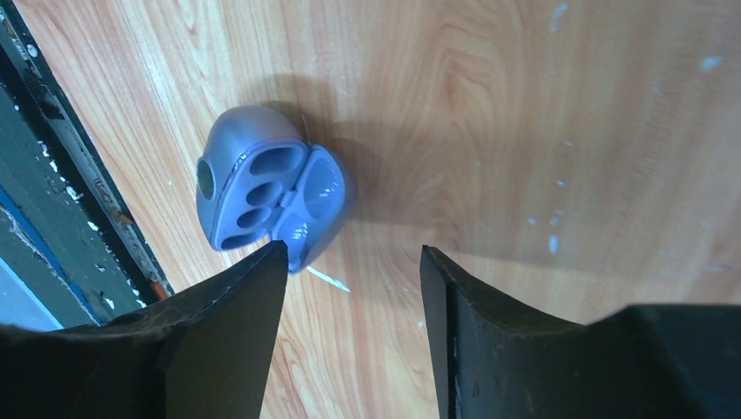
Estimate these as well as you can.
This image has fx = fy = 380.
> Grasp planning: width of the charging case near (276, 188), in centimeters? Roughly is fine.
Close to 6 cm.
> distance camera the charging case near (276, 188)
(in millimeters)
Around 138 mm.
